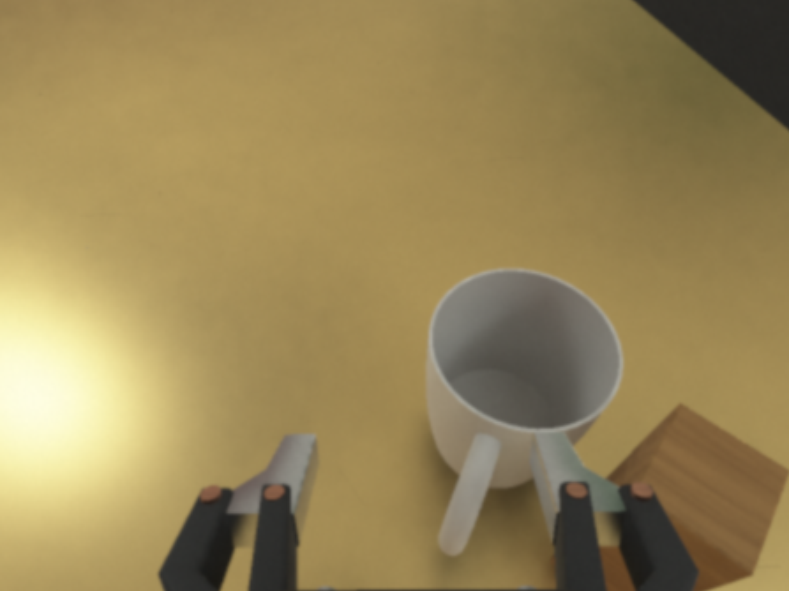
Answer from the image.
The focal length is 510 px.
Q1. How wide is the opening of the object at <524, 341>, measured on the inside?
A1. 7.0 centimeters.

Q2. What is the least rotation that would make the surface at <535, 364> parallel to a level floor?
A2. 82 deg.

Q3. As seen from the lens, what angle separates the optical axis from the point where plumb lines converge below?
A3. 38 deg.

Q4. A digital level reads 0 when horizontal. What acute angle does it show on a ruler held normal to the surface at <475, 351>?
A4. 8 deg.

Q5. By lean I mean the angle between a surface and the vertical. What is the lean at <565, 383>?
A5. 6 deg.

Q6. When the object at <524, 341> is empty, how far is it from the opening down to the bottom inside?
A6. 7.3 centimeters.

